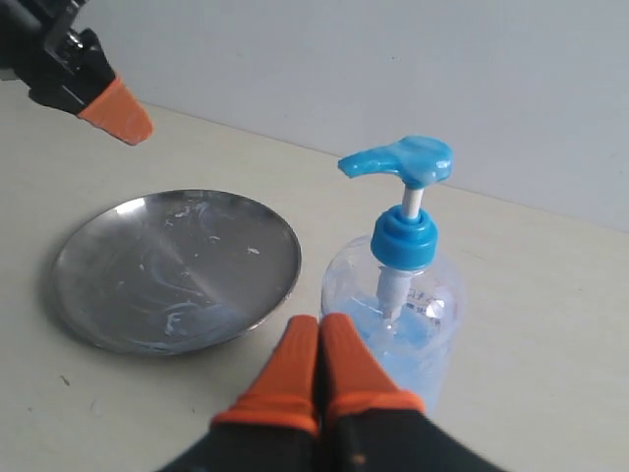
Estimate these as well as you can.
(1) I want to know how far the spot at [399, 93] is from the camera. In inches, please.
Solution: Approximately 26.1 inches.
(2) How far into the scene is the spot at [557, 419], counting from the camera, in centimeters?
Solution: Depth: 41.9 centimeters.
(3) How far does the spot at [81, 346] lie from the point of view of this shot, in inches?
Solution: Its depth is about 17.8 inches.
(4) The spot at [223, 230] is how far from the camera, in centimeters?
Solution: It's 59.6 centimeters away.
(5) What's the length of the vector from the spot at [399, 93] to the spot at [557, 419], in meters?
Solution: Around 0.430 meters.
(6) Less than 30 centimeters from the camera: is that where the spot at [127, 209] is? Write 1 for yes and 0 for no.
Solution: 0
